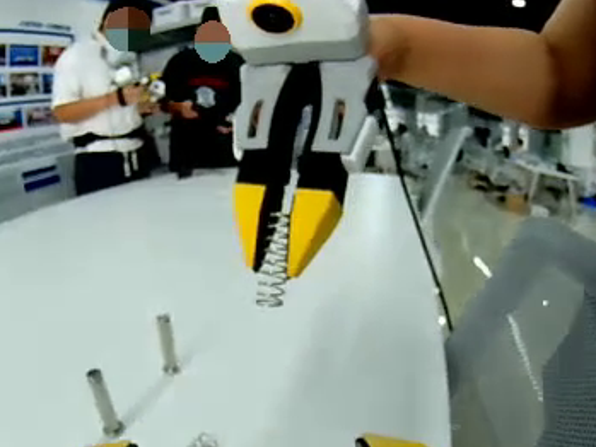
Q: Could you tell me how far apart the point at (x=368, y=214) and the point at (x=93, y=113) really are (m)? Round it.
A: about 1.15 m
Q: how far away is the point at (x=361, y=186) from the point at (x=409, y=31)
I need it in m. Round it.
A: about 1.05 m
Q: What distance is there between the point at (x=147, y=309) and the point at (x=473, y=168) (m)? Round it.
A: about 6.05 m
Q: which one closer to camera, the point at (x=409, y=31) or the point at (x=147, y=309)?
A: the point at (x=409, y=31)
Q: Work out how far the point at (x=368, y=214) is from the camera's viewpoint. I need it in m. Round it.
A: about 0.89 m
